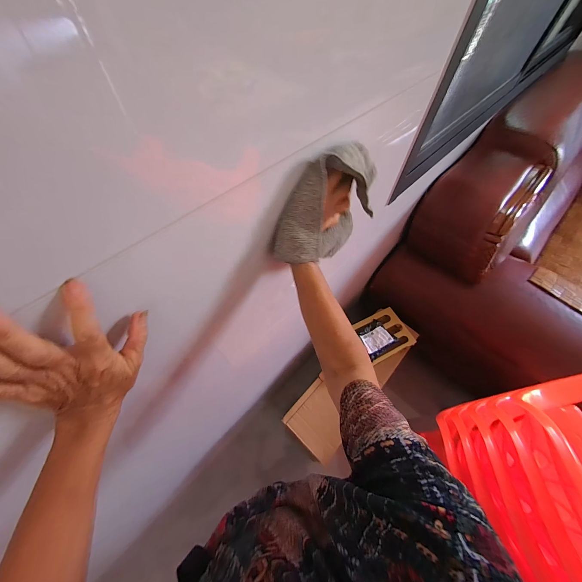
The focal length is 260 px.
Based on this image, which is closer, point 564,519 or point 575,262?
point 564,519

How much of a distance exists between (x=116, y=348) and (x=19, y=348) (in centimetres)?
8.7

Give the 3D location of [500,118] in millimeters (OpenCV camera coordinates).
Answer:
(729, -600, 909)

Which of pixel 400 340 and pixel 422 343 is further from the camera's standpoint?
pixel 422 343

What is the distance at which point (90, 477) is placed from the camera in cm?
24.8

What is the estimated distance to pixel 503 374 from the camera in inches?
40.76

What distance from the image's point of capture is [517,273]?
3.123ft

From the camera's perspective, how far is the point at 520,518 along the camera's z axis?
47.1 cm

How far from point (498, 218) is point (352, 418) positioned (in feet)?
2.625

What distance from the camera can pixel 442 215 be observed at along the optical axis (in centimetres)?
89.4

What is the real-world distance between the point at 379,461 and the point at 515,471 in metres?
0.445

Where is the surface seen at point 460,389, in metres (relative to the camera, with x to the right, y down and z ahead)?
(0.792, 0.460, 1.221)

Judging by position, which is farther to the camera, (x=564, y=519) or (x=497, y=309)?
(x=497, y=309)

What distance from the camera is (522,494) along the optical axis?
47.0 cm

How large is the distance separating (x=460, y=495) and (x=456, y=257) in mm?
912

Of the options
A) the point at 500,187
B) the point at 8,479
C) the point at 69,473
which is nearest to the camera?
the point at 69,473

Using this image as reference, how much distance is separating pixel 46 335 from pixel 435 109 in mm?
696

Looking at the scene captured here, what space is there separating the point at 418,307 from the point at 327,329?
110.5 centimetres

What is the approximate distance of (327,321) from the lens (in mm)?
364

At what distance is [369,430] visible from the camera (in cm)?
26.4

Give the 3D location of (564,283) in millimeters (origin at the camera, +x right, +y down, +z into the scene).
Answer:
(1011, -29, 966)

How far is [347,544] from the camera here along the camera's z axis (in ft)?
0.664

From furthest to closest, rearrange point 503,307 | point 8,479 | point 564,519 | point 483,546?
point 503,307
point 564,519
point 8,479
point 483,546
